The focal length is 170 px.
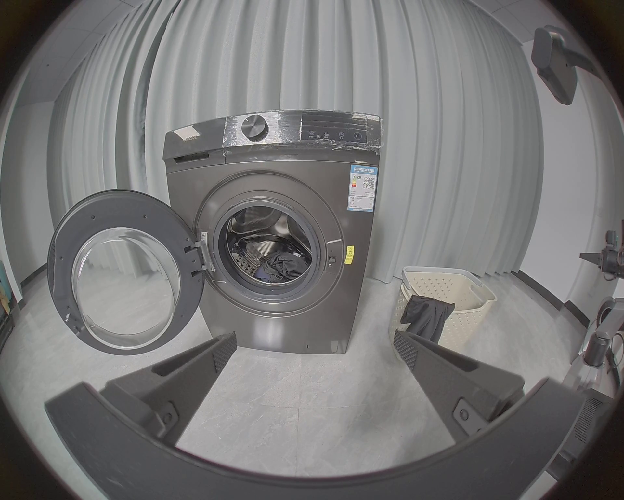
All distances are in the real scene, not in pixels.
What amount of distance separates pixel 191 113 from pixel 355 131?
106.1 cm

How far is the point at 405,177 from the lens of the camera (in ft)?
2.913

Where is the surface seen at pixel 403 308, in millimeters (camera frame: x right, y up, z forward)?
(370, -240, 605)

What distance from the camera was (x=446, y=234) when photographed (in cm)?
101.9

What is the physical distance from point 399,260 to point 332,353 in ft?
2.731

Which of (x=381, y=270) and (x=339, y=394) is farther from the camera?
(x=381, y=270)

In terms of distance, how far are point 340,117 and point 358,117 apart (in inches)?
1.72

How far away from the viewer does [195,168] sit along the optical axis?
1.230 ft

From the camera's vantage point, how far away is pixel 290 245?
0.779 metres

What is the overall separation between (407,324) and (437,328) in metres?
0.124

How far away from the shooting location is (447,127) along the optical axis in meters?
0.731

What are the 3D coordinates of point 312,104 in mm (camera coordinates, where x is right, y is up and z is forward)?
(6, 791, 744)

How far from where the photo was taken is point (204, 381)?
6.1 cm

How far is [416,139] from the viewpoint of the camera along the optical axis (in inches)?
30.37

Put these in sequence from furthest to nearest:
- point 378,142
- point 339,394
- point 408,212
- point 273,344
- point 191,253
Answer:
point 408,212, point 273,344, point 339,394, point 191,253, point 378,142

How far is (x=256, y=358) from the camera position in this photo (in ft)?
2.055

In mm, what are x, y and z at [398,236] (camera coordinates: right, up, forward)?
(567, 80, 1026)

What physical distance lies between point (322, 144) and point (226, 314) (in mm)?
642

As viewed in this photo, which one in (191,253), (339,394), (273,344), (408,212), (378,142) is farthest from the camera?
(408,212)

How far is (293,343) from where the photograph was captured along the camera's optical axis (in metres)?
0.625

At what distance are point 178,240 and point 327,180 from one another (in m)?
0.423

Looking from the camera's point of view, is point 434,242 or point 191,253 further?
point 434,242

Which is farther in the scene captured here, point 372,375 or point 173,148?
point 372,375
